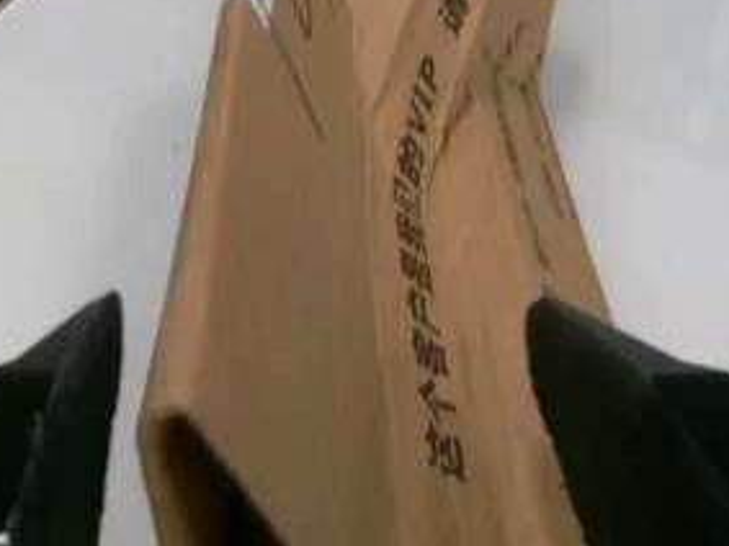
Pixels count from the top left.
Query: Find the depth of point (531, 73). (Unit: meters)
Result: 0.237
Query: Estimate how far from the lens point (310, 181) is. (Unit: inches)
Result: 5.0
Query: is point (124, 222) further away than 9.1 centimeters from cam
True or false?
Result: true
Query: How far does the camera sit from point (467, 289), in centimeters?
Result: 16.6
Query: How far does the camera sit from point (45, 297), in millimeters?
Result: 202
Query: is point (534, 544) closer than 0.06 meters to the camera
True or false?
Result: false
